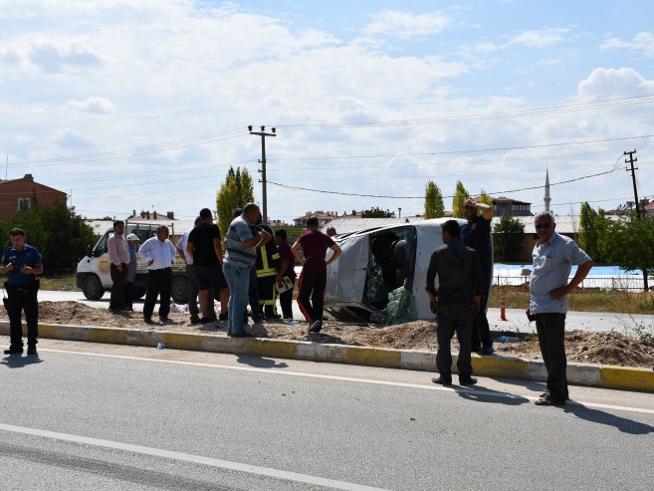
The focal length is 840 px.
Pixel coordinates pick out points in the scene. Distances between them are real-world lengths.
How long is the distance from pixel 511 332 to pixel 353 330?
7.28 ft

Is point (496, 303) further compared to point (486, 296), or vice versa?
point (496, 303)

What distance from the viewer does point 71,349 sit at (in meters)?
11.5

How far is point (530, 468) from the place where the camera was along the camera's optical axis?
5.43 metres

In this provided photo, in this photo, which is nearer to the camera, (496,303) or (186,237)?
(186,237)

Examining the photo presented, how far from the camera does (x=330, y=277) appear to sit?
43.2 feet

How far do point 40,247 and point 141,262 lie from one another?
1310 inches

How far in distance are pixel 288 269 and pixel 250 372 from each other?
463 cm

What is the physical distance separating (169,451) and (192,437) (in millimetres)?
410

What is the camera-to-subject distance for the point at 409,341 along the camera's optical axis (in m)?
10.3

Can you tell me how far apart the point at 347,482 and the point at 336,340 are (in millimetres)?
5518

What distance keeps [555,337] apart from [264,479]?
3.39 m

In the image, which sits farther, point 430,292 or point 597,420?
point 430,292

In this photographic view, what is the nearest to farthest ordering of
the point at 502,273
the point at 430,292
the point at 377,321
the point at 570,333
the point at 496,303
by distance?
the point at 430,292 < the point at 570,333 < the point at 377,321 < the point at 496,303 < the point at 502,273

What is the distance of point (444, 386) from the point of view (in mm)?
8344

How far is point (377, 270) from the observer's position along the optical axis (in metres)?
13.2

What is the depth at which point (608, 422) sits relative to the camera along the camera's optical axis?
263 inches

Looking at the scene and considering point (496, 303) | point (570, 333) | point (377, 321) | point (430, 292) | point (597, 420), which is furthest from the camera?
point (496, 303)

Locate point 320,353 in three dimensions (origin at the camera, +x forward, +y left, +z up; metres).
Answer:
(10.20, 0.08, -1.31)

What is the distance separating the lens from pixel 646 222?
31.9 metres

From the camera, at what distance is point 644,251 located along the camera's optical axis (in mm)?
31773

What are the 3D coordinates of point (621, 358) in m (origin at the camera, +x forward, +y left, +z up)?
(8.67, -3.05, -1.16)

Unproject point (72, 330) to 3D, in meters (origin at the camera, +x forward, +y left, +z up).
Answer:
(12.58, 3.83, -1.27)
